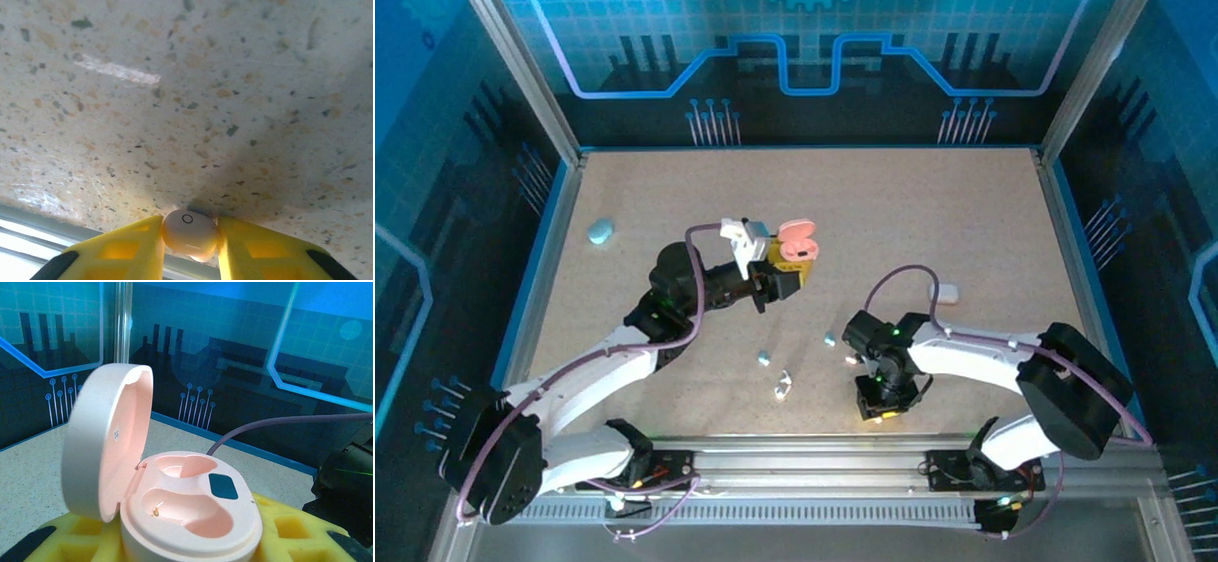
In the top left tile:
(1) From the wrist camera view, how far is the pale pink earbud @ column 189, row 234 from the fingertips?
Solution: 0.012 meters.
